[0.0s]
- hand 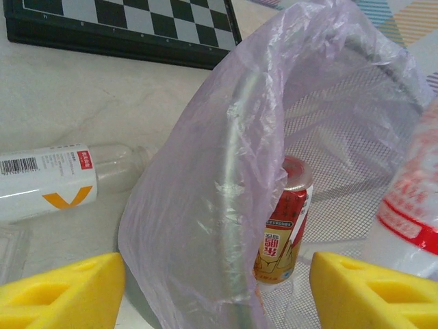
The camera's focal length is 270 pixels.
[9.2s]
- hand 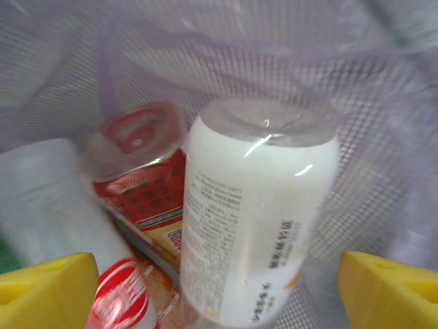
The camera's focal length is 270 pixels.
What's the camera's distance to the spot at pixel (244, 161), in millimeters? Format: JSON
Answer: {"result_mm": 97}
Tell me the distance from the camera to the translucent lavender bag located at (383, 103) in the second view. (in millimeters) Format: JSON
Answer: {"result_mm": 99}
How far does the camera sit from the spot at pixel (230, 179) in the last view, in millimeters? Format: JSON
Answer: {"result_mm": 101}
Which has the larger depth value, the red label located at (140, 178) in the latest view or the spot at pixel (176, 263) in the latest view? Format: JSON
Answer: {"result": "spot at pixel (176, 263) in the latest view"}
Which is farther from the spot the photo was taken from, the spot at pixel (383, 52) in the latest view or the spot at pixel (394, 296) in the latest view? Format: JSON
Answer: {"result": "spot at pixel (383, 52) in the latest view"}
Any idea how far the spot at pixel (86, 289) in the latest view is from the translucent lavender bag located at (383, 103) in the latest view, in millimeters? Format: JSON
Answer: {"result_mm": 122}
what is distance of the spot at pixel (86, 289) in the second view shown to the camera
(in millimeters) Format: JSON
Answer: {"result_mm": 86}
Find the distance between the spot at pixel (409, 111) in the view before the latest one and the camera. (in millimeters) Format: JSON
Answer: {"result_mm": 238}
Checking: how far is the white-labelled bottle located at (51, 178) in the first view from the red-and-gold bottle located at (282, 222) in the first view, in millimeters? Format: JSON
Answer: {"result_mm": 226}
